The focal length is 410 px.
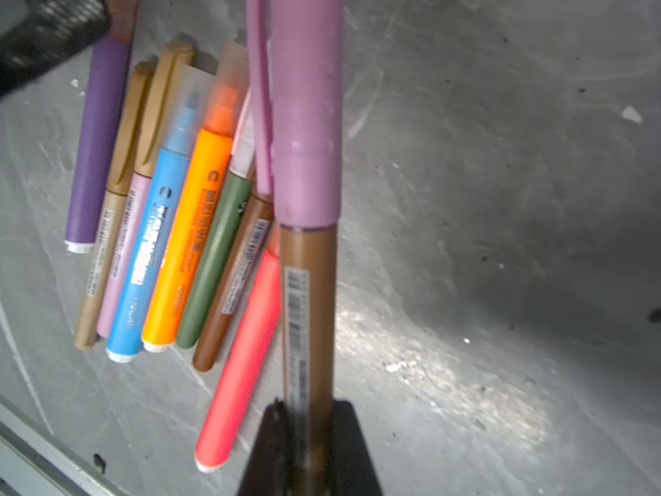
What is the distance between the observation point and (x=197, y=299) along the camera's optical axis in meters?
0.183

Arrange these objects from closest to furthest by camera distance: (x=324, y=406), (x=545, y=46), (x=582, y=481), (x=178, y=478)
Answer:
(x=324, y=406), (x=545, y=46), (x=582, y=481), (x=178, y=478)

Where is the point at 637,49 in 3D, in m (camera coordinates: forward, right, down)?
(0.131, 0.098, -0.060)

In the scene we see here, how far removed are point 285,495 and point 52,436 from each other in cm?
22.1

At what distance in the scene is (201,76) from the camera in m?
0.166

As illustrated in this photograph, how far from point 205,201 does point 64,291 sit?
0.353 ft

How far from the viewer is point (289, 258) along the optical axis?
3.09 inches

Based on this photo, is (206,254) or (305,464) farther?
(206,254)

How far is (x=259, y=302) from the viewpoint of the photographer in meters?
0.171

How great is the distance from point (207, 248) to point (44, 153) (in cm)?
11.5

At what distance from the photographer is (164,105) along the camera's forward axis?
0.169 metres

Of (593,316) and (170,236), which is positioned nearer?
(593,316)

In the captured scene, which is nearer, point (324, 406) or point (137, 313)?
point (324, 406)

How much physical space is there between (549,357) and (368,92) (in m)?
0.110

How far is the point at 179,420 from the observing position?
20.7 centimetres

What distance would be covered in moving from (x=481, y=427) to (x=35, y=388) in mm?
233

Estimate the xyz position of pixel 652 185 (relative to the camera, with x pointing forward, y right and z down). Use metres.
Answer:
(0.137, 0.102, -0.020)

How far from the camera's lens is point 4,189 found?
220 millimetres

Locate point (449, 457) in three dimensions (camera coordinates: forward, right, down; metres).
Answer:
(0.170, 0.044, 0.073)

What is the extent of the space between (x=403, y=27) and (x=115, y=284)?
16.6 centimetres

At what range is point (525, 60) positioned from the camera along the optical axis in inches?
5.49

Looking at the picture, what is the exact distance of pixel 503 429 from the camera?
163 mm

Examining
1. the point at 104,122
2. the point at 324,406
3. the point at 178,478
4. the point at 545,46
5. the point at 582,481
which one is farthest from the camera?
the point at 178,478
